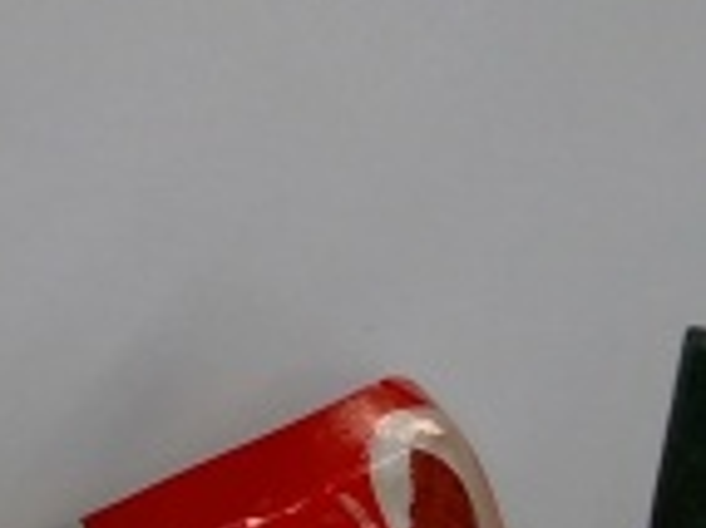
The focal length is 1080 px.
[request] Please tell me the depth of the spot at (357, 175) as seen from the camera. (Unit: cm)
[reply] 29.2
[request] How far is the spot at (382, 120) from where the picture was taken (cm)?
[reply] 29.9
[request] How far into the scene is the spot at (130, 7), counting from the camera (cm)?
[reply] 29.3
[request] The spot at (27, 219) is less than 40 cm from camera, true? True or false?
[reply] True
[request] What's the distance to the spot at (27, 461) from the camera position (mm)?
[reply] 202
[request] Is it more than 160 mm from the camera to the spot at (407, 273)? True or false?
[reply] True
